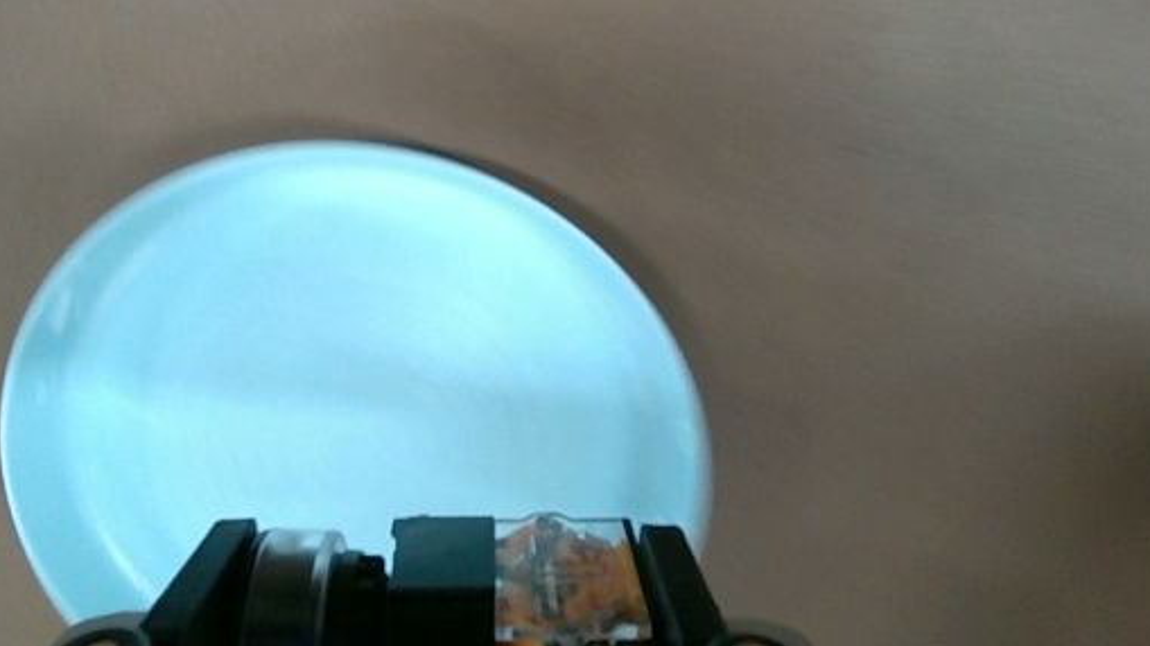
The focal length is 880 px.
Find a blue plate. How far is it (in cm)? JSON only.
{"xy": [337, 360], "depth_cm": 23.1}
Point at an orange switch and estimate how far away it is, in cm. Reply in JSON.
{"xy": [527, 633], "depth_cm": 12.4}
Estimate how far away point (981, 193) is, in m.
0.224
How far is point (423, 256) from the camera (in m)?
0.222
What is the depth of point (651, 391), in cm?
23.0
